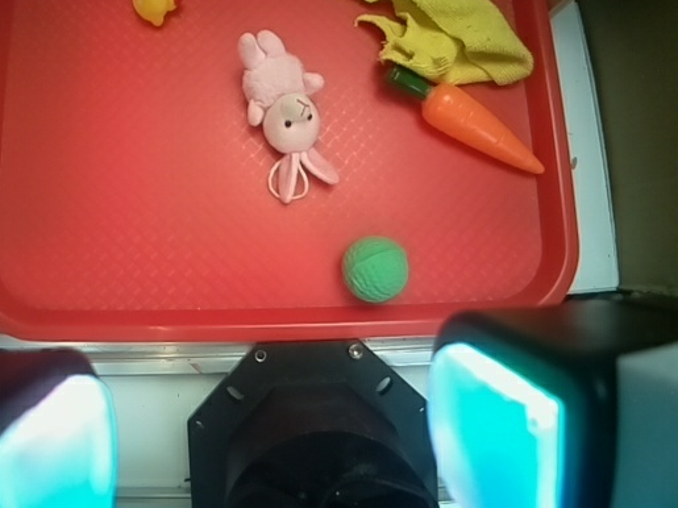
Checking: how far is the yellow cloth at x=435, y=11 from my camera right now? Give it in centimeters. 28.5 centimeters
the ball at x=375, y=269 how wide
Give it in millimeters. 40 millimeters
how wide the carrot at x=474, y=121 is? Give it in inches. 1.1 inches
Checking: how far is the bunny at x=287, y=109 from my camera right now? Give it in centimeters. 26.6 centimeters
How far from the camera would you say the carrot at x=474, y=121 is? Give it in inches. 10.9 inches
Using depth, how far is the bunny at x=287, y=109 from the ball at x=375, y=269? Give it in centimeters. 11.0 centimeters
